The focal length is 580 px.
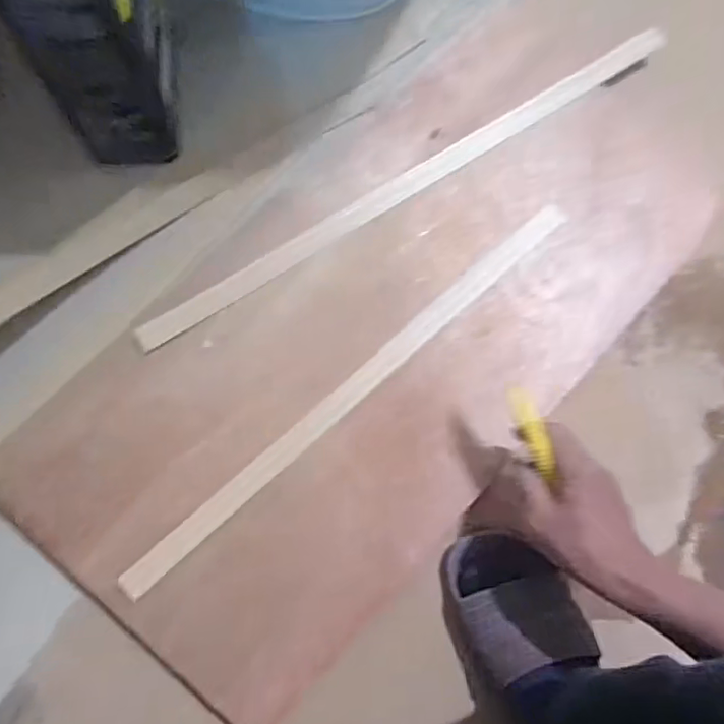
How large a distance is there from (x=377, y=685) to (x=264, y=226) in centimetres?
44.6

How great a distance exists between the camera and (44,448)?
506 mm

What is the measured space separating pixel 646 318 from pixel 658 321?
0.61 inches

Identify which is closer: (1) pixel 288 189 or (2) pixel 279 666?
(2) pixel 279 666

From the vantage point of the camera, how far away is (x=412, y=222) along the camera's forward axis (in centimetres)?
56.7

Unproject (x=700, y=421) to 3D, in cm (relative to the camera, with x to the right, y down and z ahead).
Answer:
(34.3, 6.0, 59.2)

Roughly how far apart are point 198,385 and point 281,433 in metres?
0.09

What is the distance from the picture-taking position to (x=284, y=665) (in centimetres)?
51.9

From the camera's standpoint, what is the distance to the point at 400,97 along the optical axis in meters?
0.58

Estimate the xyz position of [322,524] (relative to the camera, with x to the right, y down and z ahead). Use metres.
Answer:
(-0.036, 0.149, 0.536)

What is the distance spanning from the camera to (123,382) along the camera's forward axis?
1.706ft

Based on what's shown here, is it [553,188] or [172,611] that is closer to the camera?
[172,611]

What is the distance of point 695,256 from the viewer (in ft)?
1.97

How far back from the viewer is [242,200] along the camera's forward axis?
1.901ft

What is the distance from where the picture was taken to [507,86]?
592 millimetres

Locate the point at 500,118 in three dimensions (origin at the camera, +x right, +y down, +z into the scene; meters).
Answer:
(0.138, -0.243, 0.582)

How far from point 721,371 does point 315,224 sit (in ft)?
1.45

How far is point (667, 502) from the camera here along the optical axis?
57.7 centimetres

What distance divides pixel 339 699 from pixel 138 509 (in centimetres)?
24.6

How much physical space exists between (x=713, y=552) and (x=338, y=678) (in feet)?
1.25
